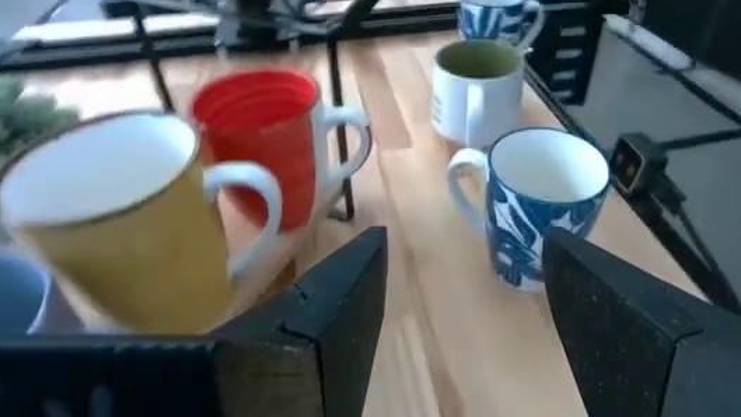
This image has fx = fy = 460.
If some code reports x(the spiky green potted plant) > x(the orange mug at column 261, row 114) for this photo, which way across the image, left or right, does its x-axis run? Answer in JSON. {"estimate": "left"}
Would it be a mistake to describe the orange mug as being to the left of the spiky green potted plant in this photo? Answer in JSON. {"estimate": "yes"}
